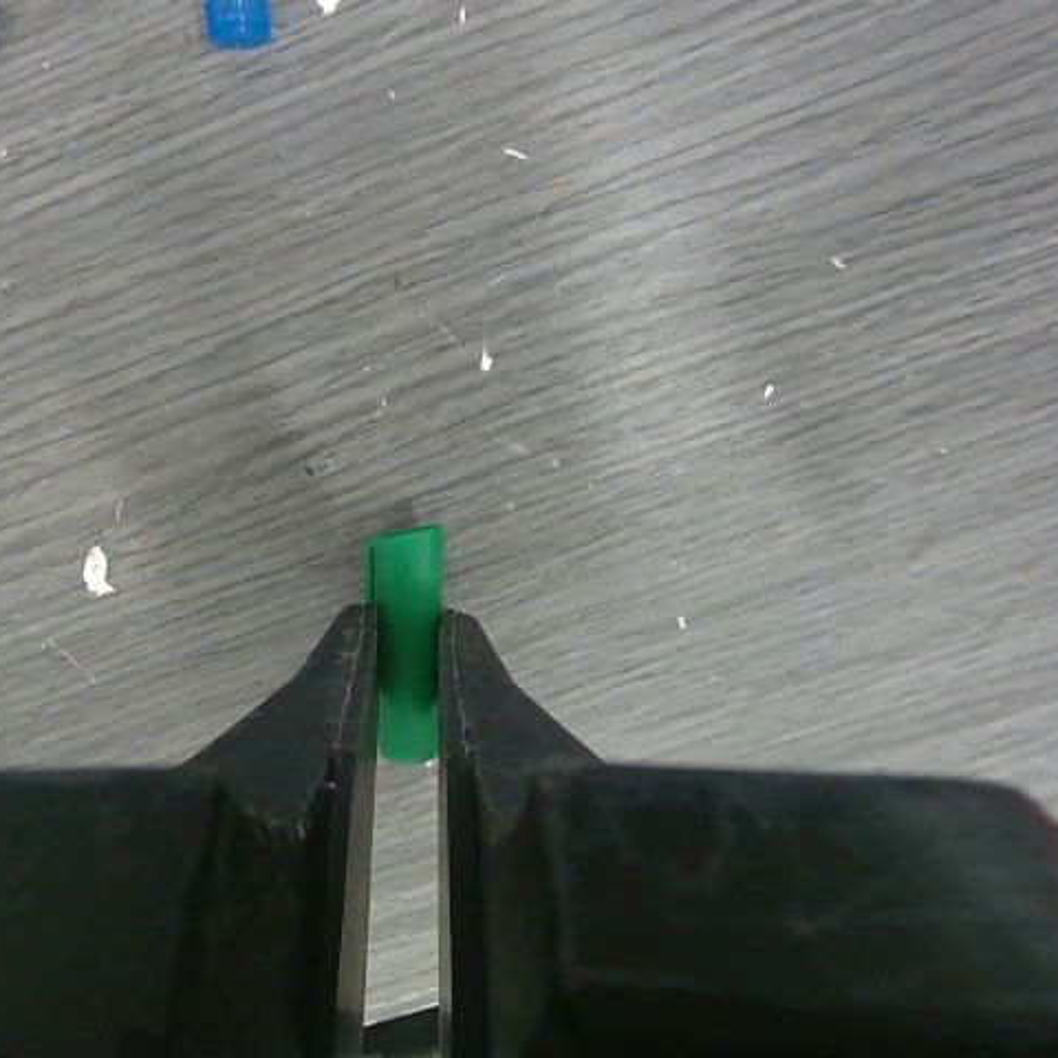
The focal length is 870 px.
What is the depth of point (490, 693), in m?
0.104
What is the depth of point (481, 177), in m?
0.139
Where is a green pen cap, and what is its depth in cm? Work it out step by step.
Pixel: (408, 578)
Edges: (404, 530), (404, 763)
Span in the image = 763 − 530 = 233 px
Real span ≈ 4.0 cm
Distance from the camera = focal length × real span ÷ span in the image = 870 × 4.0 ÷ 233 = 14.9 cm
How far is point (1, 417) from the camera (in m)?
0.149
